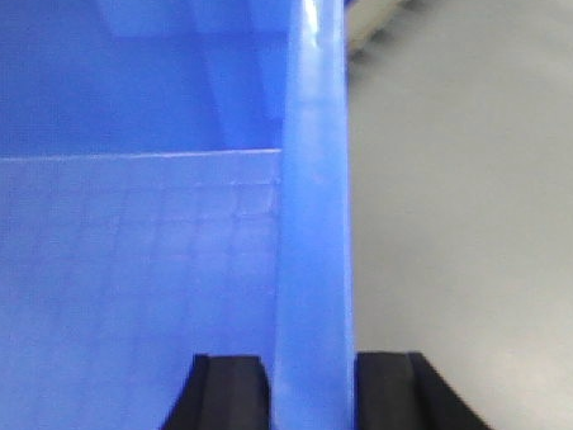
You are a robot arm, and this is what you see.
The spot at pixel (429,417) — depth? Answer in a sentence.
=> Seen from the camera, the spot at pixel (429,417) lies at a depth of 0.096 meters.
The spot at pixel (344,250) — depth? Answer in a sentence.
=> Seen from the camera, the spot at pixel (344,250) lies at a depth of 0.145 meters.
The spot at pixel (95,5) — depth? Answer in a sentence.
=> Seen from the camera, the spot at pixel (95,5) lies at a depth of 0.269 meters.
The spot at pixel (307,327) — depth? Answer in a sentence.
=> Seen from the camera, the spot at pixel (307,327) lies at a depth of 0.127 meters.
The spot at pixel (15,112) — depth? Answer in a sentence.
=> Seen from the camera, the spot at pixel (15,112) lies at a depth of 0.324 meters.
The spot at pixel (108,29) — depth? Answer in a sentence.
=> Seen from the camera, the spot at pixel (108,29) lies at a depth of 0.277 meters.
